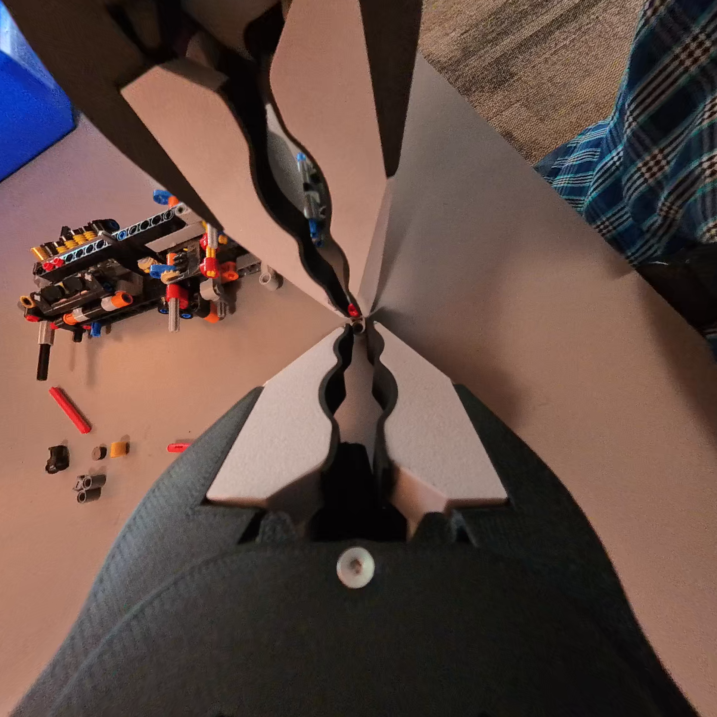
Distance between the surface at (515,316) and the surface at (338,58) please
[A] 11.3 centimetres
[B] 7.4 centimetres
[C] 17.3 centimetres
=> [A] 11.3 centimetres
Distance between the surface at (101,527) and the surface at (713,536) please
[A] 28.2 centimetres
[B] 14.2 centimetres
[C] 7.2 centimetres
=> [A] 28.2 centimetres
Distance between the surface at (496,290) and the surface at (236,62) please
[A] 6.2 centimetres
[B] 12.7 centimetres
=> [B] 12.7 centimetres
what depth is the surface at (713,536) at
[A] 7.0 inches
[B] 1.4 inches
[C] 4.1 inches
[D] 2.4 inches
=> [C] 4.1 inches
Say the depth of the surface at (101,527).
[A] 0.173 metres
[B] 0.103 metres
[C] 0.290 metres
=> [A] 0.173 metres
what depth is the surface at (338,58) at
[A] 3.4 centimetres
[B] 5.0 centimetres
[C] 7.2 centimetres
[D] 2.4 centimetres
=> [C] 7.2 centimetres
